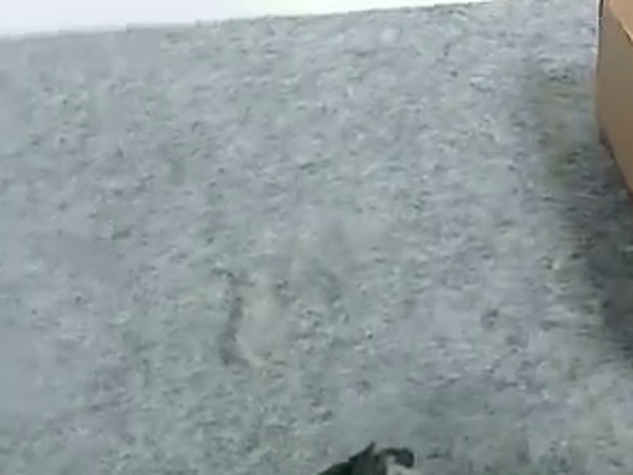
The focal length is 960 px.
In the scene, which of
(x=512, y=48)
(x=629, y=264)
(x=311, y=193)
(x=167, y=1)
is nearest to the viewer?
(x=629, y=264)

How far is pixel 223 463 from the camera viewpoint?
254 mm

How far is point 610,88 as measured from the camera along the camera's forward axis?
32.3cm

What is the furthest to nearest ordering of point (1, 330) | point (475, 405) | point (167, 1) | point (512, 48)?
point (167, 1), point (512, 48), point (1, 330), point (475, 405)

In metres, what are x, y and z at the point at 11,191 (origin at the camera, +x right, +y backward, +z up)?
(-0.112, -0.378, 0.016)

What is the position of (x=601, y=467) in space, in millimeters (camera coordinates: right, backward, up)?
(70, -229, -57)

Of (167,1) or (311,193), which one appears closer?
(311,193)

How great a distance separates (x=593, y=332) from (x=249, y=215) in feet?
0.43

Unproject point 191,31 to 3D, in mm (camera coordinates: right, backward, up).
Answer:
(-56, -460, 93)

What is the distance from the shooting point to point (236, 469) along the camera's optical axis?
25.1 centimetres

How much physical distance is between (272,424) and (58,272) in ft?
0.36

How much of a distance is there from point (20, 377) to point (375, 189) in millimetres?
130

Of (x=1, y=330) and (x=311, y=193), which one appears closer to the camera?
(x=1, y=330)

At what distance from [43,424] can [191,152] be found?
13.4cm

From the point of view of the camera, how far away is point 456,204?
0.33m

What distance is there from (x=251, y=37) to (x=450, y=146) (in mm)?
132

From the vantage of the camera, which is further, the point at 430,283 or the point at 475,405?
the point at 430,283

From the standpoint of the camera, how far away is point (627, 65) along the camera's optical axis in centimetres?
29.8

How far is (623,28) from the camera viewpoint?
0.30 metres

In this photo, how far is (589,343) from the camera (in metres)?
0.26

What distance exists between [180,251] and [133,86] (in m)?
0.12

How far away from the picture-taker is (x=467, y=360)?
0.874 feet

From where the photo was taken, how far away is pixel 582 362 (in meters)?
0.26
